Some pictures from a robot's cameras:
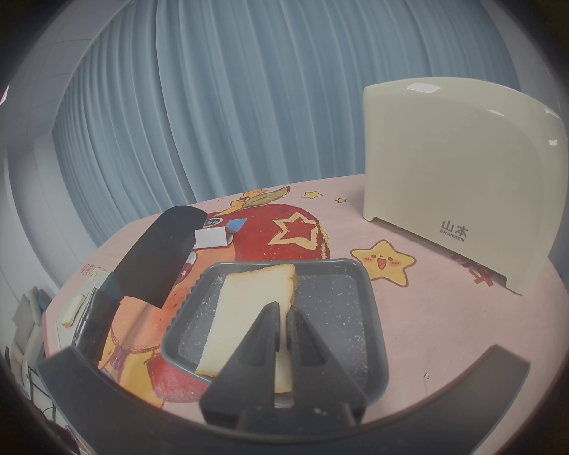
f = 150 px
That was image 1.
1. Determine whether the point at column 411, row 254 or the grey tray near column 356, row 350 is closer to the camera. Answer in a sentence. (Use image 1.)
Of the point at column 411, row 254 and the grey tray near column 356, row 350, the shallower in depth is the grey tray near column 356, row 350.
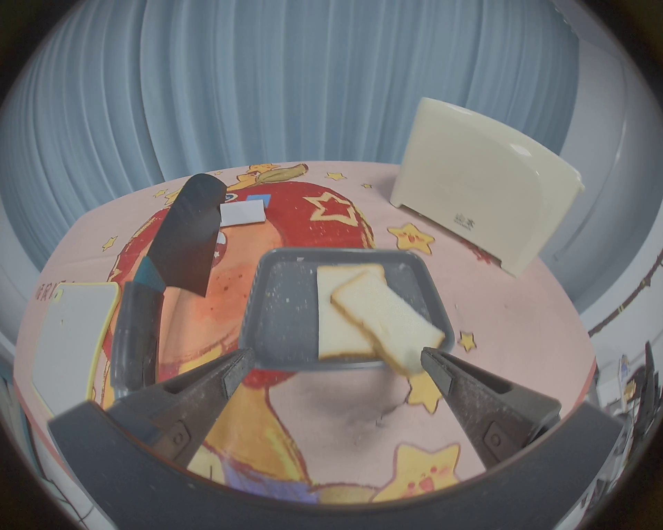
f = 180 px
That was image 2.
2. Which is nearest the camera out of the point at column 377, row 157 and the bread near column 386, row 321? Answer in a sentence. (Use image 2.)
For the point at column 377, row 157 versus the bread near column 386, row 321, closer to the camera is the bread near column 386, row 321.
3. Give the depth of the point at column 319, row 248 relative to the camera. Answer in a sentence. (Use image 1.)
Relative to the camera, the point at column 319, row 248 sits at a depth of 17 centimeters.
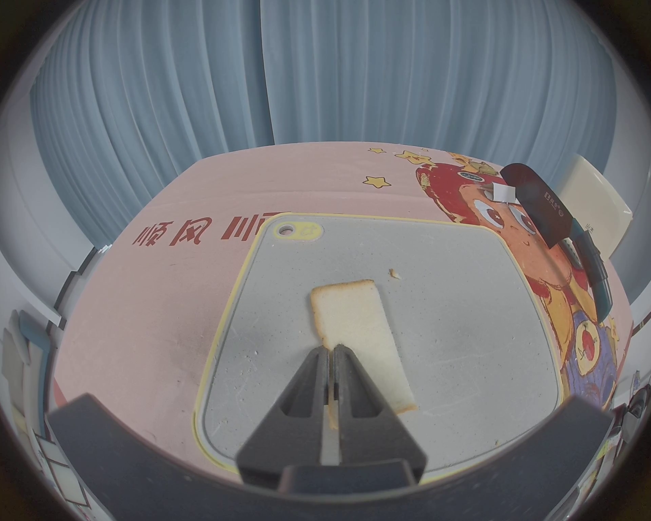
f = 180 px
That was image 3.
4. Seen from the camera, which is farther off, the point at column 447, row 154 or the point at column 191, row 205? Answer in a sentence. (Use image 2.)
Between the point at column 447, row 154 and the point at column 191, row 205, the object deeper in the scene is the point at column 447, row 154.
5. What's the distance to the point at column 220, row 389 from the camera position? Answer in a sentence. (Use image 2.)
The distance between the lens and the point at column 220, row 389 is 6 centimeters.
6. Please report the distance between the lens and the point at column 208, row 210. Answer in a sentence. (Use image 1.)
The distance from the camera to the point at column 208, row 210 is 37 centimeters.
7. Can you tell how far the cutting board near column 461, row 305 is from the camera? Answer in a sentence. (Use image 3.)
The distance from the camera to the cutting board near column 461, row 305 comes out to 11 centimeters.
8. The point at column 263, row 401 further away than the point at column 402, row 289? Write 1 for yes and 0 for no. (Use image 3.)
0
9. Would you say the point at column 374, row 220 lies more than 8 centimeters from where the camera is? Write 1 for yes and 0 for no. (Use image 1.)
1
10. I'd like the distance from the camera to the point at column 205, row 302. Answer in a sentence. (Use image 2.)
In camera coordinates, the point at column 205, row 302 has a depth of 14 centimeters.
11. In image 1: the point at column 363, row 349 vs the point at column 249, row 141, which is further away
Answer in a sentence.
Between the point at column 363, row 349 and the point at column 249, row 141, the greater distance from the camera belongs to the point at column 249, row 141.
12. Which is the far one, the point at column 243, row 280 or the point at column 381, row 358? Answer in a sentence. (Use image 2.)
Checking the point at column 243, row 280 against the point at column 381, row 358, the farther from the camera turns out to be the point at column 243, row 280.
